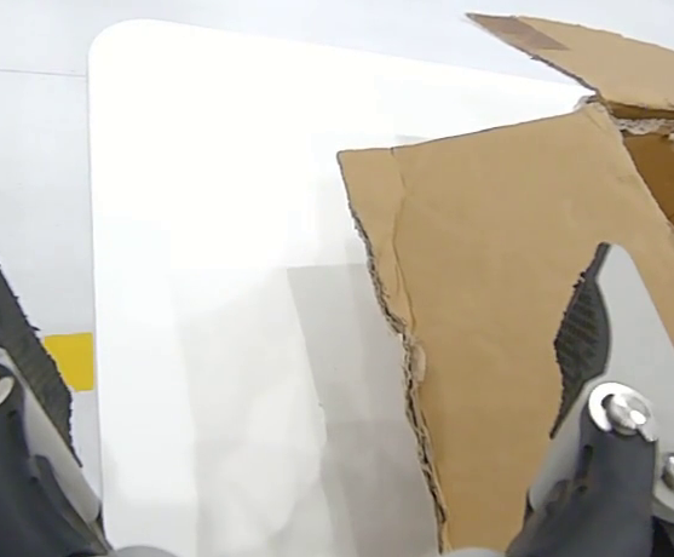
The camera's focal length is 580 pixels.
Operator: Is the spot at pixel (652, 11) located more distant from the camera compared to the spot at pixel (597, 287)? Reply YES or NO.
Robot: YES
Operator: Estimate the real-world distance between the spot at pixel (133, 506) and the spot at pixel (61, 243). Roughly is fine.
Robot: approx. 34 inches
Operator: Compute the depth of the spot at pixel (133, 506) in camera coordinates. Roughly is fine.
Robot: approx. 10 inches
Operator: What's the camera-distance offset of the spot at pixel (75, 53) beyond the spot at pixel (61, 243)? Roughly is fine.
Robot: approx. 8 inches
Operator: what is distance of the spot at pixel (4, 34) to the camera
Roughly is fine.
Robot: approx. 45 inches
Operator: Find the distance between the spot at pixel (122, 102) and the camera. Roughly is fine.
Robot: approx. 14 inches
